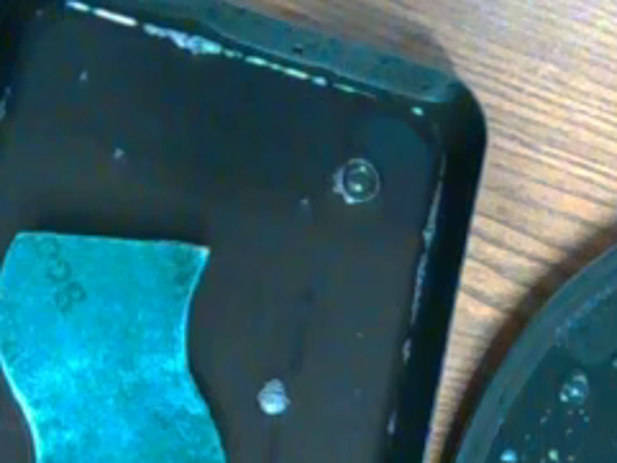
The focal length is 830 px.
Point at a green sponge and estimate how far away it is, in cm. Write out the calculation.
Location: (108, 400)
Edge pixels: (19, 404), (198, 393)
Size in pixels = sqrt((198 - 19)^2 + (404 - 393)^2) = 179 px
Actual size: about 6.1 cm
Distance from the camera = focal length * actual size / size in pixels = 830 * 6.1 / 179 = 28.3 cm
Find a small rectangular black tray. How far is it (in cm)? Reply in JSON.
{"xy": [311, 241], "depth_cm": 34.5}
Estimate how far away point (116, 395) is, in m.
0.294
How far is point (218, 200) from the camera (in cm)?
33.4
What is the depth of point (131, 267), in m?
0.294
